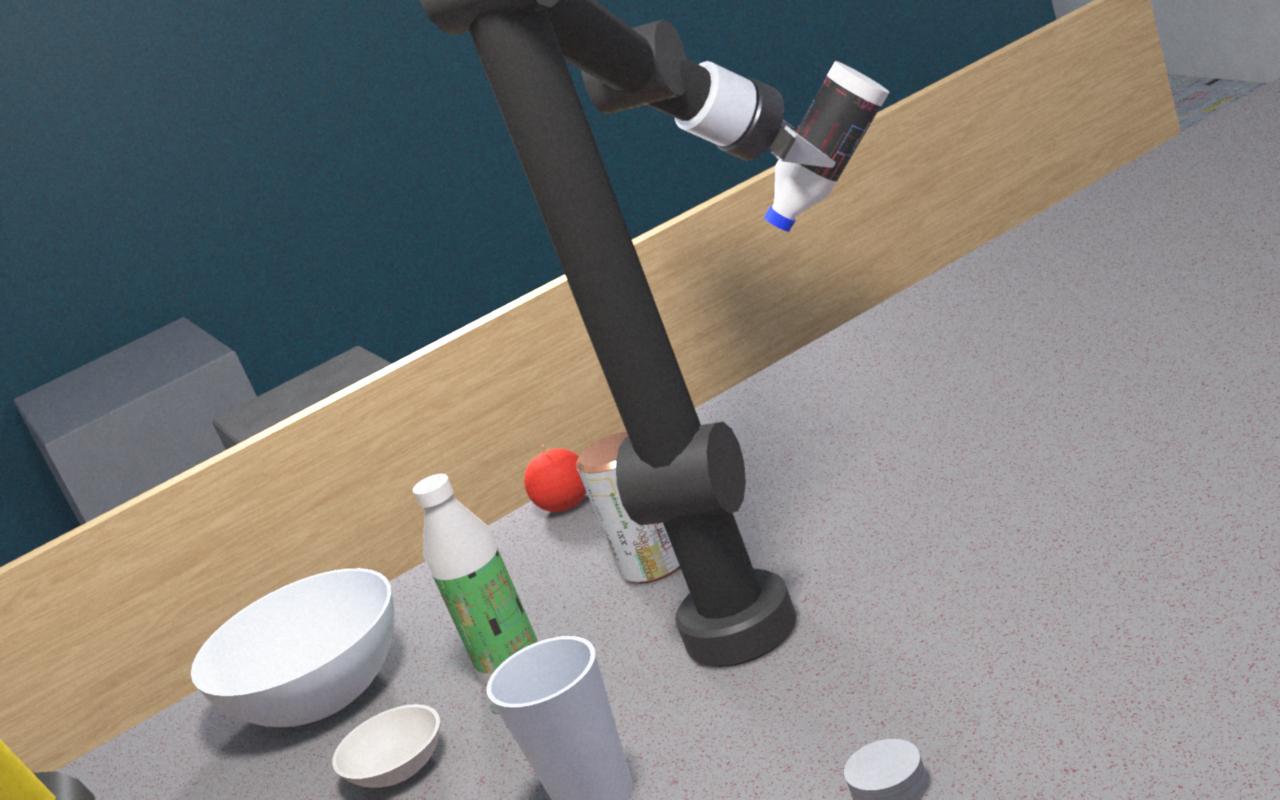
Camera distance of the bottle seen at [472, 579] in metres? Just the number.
1.38
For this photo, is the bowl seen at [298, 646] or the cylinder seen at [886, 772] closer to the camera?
cylinder
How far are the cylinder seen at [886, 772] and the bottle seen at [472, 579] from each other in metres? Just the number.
0.41
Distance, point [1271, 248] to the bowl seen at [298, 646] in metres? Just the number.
1.02
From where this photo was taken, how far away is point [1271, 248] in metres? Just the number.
1.67
